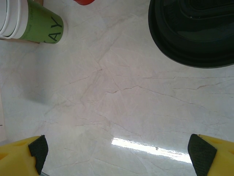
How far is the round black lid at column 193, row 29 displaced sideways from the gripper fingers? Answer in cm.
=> right: 5.0 centimetres
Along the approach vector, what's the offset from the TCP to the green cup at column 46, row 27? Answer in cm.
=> ~24.1 centimetres
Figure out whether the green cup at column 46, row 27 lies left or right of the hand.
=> left
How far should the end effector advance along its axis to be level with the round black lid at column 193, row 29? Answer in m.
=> ~0.034 metres
